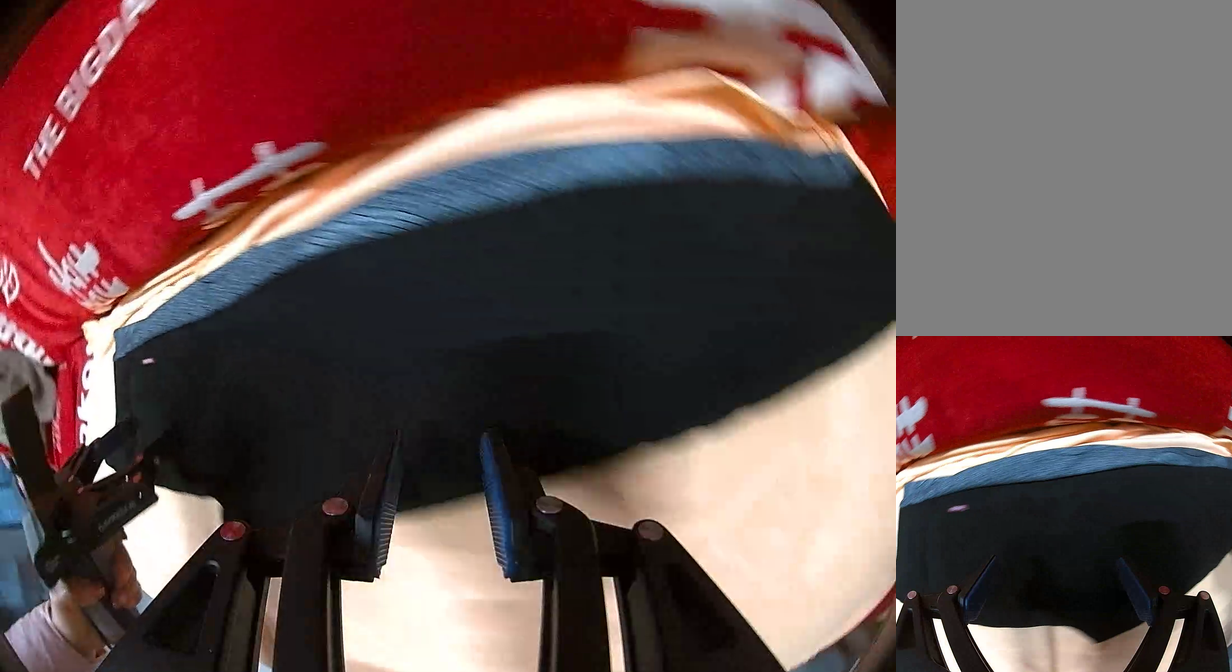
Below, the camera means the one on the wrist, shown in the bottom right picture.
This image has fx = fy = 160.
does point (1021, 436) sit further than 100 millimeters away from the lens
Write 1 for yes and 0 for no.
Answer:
1
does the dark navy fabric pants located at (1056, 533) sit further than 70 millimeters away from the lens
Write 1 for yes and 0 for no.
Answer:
1
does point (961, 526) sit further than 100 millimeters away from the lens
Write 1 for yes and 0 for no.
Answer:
1
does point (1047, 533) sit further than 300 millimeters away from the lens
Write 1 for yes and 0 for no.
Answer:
0
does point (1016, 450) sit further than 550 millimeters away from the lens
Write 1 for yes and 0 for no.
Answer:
0
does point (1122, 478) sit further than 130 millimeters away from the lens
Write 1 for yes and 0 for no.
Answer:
1
